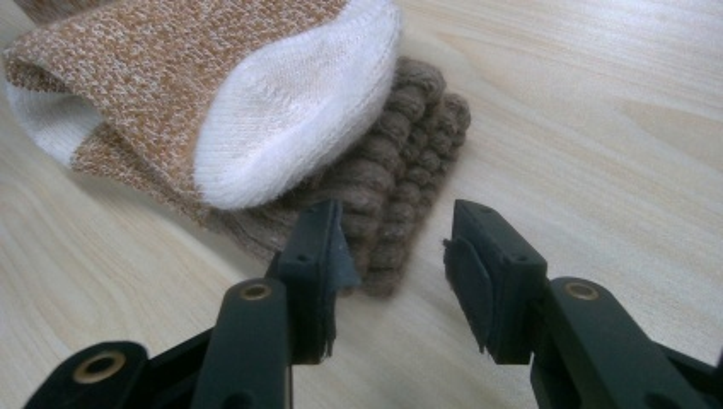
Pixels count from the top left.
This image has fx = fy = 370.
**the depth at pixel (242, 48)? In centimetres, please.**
13.0 centimetres

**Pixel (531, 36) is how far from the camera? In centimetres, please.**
16.4 centimetres

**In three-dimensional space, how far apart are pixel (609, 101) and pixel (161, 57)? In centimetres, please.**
17.0 centimetres

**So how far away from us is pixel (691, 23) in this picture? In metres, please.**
0.150 metres

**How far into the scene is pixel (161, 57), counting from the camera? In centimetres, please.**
13.2 centimetres

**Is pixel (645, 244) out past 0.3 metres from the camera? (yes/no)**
No

